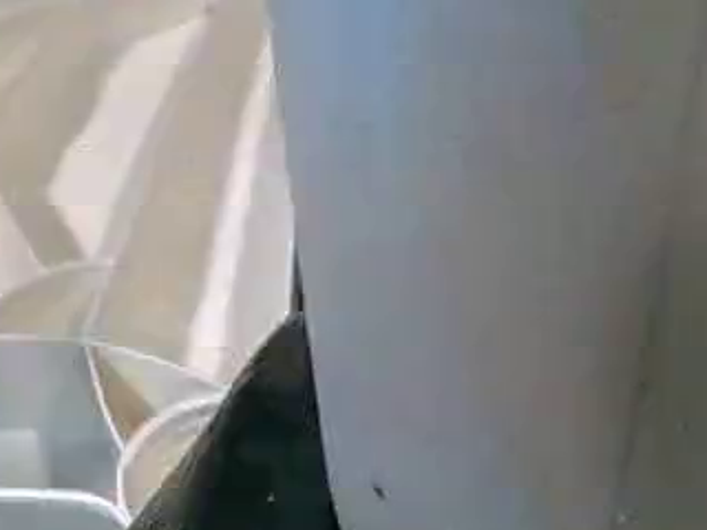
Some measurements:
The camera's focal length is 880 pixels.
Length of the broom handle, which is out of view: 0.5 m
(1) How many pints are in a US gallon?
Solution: Eight pints
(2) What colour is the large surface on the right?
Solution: The large surface on the right is grey.
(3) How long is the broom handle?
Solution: The broom handle is 0.5 m long.
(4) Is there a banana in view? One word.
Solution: No
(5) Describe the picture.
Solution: A blurry close-up shows a large smooth grey surface on the right, a dark area at the bottom, and pale curved rims on the left by a beige surface with bright streaks of light.
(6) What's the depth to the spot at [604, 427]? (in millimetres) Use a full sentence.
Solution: The photo places the spot at [604, 427] at a depth of 54 mm.
